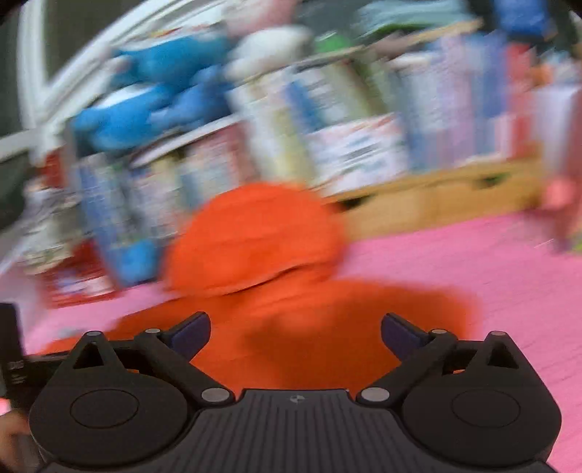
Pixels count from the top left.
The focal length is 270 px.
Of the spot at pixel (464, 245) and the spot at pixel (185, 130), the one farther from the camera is the spot at pixel (185, 130).
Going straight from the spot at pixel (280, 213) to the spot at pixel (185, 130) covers 0.229 meters.
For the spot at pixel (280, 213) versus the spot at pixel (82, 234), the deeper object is the spot at pixel (82, 234).
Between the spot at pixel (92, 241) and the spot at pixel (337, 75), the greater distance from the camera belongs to the spot at pixel (92, 241).
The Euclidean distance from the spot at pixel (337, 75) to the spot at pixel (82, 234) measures 0.554 meters.
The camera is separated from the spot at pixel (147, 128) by 0.393 meters.
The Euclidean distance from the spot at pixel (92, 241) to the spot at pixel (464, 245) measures 0.651 meters.
